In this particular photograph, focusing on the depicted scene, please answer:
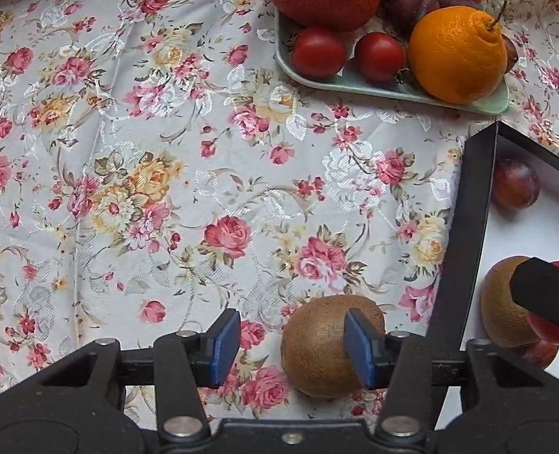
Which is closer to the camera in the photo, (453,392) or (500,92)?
(453,392)

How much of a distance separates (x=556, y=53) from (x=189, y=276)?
1.361 feet

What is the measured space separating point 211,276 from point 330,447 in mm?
155

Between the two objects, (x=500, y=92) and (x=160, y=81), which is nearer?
(x=160, y=81)

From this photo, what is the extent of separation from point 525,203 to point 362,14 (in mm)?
164

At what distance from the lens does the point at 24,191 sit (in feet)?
0.64

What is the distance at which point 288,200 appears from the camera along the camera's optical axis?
215 mm

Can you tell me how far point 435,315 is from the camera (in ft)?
0.69

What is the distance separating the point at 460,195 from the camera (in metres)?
0.22

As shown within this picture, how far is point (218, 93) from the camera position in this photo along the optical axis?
0.22 metres

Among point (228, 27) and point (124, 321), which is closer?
point (124, 321)

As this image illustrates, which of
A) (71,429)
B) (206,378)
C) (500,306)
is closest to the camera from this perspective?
(71,429)

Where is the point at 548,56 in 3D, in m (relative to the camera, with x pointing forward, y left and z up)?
(0.276, -0.275, 0.178)

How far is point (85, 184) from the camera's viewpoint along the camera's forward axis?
0.20m

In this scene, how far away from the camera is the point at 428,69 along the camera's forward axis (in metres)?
0.21

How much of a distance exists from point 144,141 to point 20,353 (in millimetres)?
155

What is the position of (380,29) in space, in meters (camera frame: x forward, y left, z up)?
(0.243, -0.075, 0.149)

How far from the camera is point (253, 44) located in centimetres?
22.6

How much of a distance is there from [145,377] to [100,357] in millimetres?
15

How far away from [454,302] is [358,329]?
104 millimetres

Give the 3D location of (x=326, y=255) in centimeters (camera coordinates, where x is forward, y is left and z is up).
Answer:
(21.3, -2.7, -1.6)

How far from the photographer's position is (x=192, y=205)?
0.21 metres

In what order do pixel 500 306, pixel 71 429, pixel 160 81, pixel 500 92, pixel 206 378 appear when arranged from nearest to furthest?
pixel 71 429 → pixel 206 378 → pixel 500 306 → pixel 160 81 → pixel 500 92
